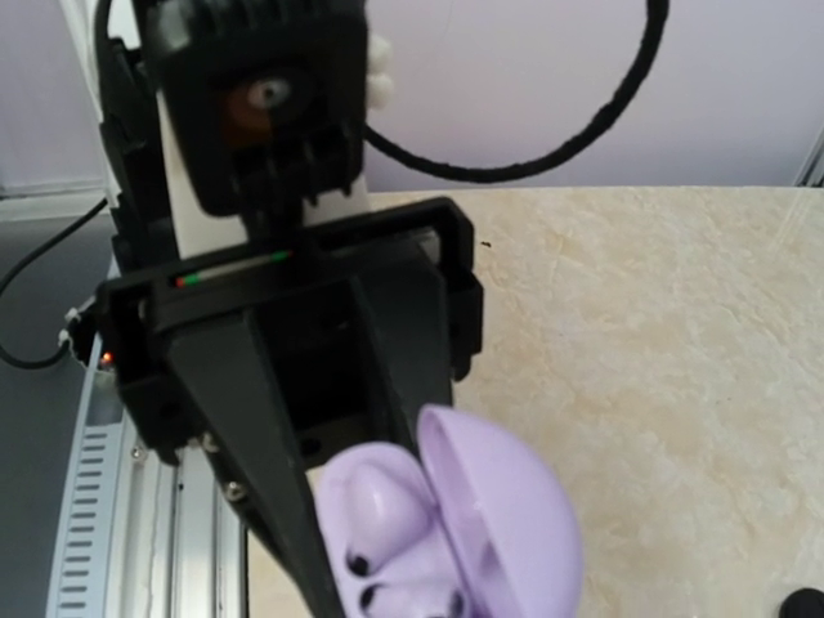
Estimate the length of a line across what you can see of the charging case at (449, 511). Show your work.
Physical size ≈ 4.4 cm
Edge pixels: (317, 511), (573, 511)
Size in the image = 573 - 317 = 256 px
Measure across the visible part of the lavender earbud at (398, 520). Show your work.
Physical size ≈ 1.4 cm
Edge pixels: (349, 520), (430, 520)
Size in the image = 430 - 349 = 81 px
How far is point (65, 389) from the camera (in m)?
0.490
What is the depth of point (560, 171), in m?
0.764
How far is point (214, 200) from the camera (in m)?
0.122
